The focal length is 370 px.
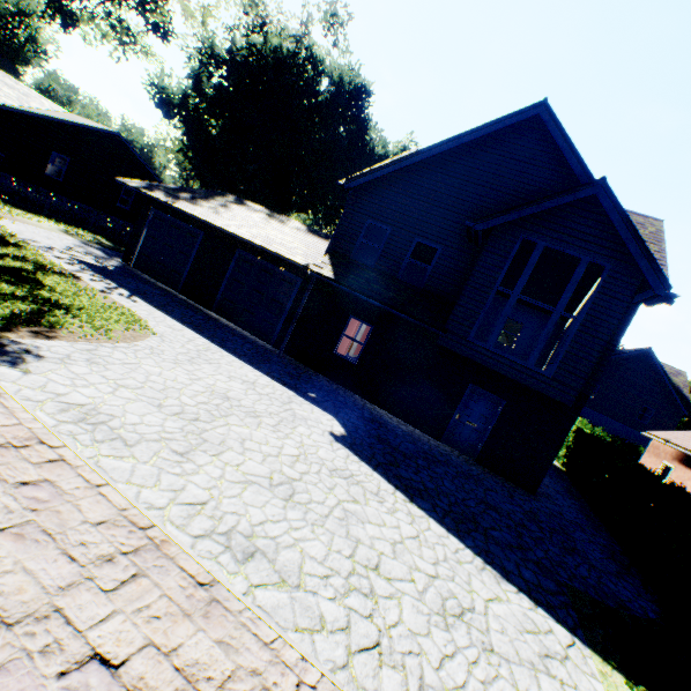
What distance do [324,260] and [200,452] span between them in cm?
945

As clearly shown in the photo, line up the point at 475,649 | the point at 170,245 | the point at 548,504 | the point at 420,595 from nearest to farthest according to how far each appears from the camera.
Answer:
the point at 475,649 < the point at 420,595 < the point at 548,504 < the point at 170,245

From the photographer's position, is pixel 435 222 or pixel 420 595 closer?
pixel 420 595

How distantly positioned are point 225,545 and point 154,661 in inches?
55.1

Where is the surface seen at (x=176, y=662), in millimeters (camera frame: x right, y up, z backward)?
(-1276, -2391, -2825)

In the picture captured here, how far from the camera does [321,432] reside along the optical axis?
8636 millimetres

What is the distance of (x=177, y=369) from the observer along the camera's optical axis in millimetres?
8378

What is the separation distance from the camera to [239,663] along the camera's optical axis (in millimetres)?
3032

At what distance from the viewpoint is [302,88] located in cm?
3791

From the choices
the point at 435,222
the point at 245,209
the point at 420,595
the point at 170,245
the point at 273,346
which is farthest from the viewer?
the point at 245,209

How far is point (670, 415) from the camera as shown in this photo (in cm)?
3521

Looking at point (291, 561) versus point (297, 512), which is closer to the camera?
point (291, 561)

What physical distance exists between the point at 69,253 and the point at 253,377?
34.2 ft

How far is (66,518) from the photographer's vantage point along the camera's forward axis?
11.7 ft

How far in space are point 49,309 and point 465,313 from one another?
10.7 m

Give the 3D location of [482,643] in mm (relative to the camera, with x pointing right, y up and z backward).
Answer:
(1661, -3606, -4505)

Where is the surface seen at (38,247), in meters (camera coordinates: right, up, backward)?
(-10.94, 3.49, -13.26)

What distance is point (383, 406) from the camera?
43.8ft

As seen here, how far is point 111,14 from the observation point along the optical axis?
15.8 meters

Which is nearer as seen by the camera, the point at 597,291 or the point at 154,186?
the point at 597,291

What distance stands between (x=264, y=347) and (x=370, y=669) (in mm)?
11709

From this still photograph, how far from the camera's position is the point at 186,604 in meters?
3.30

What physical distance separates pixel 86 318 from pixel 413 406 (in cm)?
986
